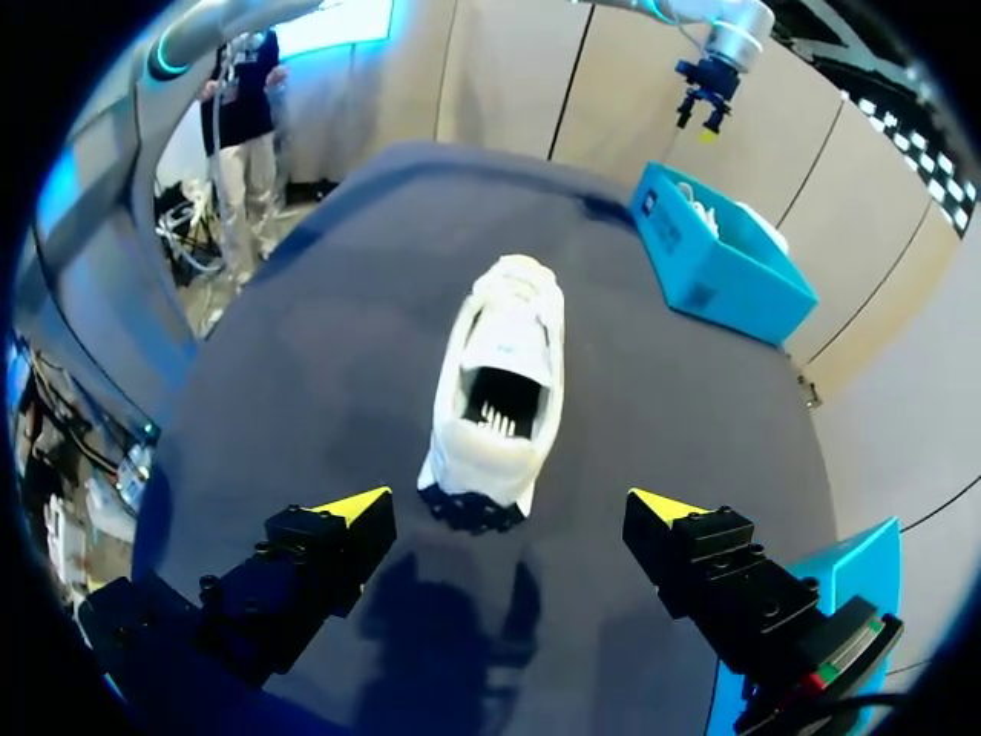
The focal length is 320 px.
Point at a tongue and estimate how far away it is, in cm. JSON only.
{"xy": [506, 341], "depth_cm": 23.3}
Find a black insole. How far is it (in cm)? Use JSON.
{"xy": [512, 394], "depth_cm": 27.1}
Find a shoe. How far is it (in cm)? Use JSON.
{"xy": [495, 463], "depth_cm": 17.0}
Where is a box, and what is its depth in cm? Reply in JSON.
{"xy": [733, 279], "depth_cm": 39.0}
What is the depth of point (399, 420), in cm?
28.1
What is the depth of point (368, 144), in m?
1.599
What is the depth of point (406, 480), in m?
0.253
